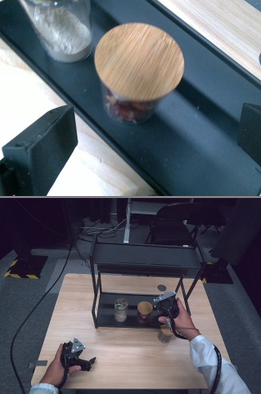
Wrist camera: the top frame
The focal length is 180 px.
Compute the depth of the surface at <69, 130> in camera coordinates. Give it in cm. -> 8.6 centimetres.
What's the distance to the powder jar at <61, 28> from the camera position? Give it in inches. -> 6.7 inches.
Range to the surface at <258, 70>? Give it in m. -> 0.261 metres.
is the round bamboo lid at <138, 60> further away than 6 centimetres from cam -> Yep.
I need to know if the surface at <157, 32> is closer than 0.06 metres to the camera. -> Nope.
